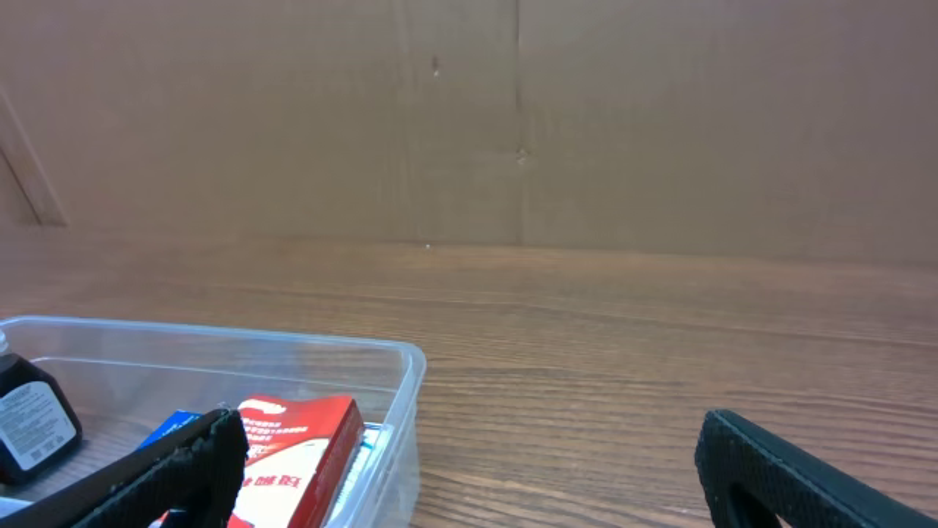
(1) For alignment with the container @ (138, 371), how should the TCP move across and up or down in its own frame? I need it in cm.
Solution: left: 23.8 centimetres / down: 14.4 centimetres
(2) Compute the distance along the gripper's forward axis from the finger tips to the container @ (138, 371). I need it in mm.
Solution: roughly 205 millimetres
